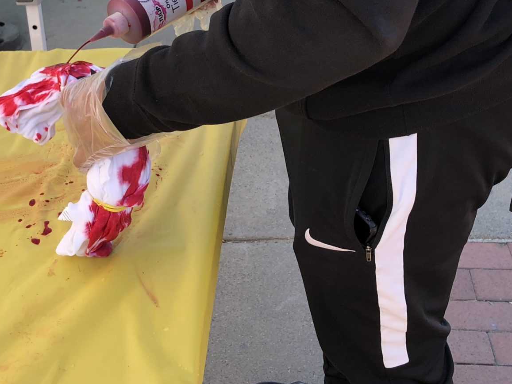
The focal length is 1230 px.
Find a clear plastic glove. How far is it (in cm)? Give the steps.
Position in the image: (94, 120)
Endpoints: (81, 79), (104, 158)
Apparent size = sqrt((104 - 81)**2 + (158 - 79)**2) = 82 px
Real size ~ 10.4 cm
Depth = focal length * real size / apparent size = 1230 * 10.4 / 82 = 156.0 cm
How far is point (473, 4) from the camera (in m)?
1.45
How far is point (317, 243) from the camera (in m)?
1.63
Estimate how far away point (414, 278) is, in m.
1.61
